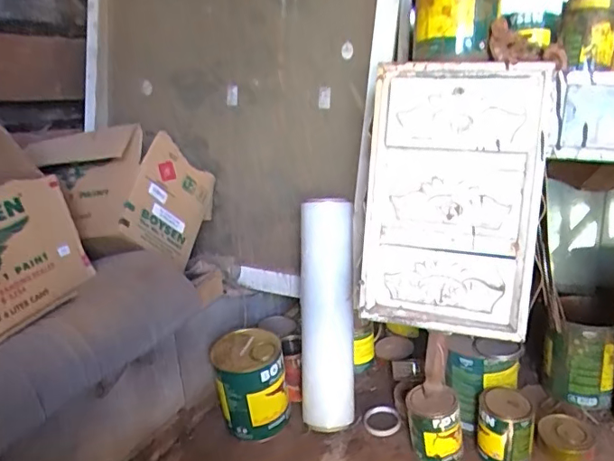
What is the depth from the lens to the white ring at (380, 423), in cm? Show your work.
Opposite edges: (363, 421), (401, 421)
Real size across the view ≈ 9.1 cm
Size in the image = 401 − 363 = 38 px
Focal length ≈ 520 px
Distance = focal length × real size / size in the image = 520 × 9.1 / 38 = 124.5 cm
